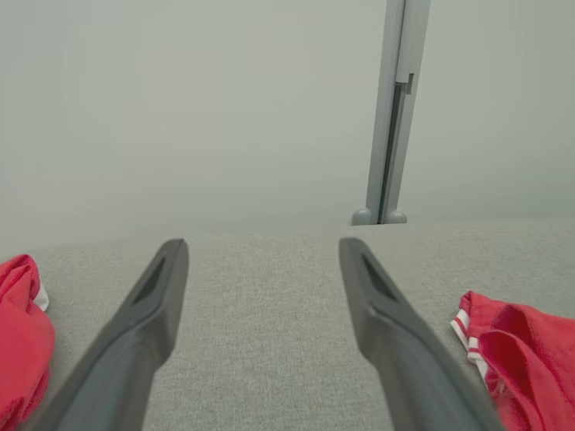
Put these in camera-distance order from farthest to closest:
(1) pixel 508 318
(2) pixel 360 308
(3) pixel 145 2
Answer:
(3) pixel 145 2
(1) pixel 508 318
(2) pixel 360 308

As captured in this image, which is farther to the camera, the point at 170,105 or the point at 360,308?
the point at 170,105

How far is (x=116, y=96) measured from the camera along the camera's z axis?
66.1cm

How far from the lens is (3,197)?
2.393 ft

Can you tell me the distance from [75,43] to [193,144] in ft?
0.83

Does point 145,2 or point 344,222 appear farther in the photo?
point 344,222

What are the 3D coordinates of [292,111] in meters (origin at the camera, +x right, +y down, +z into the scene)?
(0.007, -0.189, 0.696)

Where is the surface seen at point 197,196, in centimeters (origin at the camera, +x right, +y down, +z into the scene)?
(-18.1, -3.8, 75.8)

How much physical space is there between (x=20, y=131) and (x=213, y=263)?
53.9cm

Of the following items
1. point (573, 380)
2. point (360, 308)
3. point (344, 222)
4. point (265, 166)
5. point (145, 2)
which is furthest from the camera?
point (344, 222)

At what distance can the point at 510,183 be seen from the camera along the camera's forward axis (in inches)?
30.50

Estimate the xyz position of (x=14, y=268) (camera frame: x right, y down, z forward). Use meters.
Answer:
(-0.224, 0.044, 0.299)

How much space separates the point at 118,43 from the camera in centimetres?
62.3

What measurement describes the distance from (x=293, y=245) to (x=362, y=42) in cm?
41.3

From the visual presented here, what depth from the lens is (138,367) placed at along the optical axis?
0.221 ft

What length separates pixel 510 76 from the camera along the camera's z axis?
678mm

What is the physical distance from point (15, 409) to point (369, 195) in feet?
2.25

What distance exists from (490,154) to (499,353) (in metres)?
0.64

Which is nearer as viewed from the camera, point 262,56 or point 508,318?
point 508,318

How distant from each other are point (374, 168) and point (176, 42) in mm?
427

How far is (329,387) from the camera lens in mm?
249

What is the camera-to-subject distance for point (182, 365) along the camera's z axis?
266mm

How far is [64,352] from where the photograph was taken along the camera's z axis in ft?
0.91
